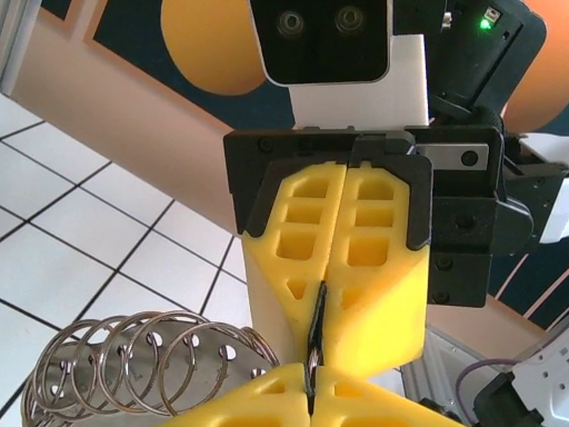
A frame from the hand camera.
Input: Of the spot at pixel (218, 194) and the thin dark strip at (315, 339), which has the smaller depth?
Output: the thin dark strip at (315, 339)
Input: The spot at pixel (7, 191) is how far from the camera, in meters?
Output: 0.469 meters
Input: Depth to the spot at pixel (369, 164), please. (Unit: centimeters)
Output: 13.9 centimeters
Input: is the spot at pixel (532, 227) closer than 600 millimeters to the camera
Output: yep
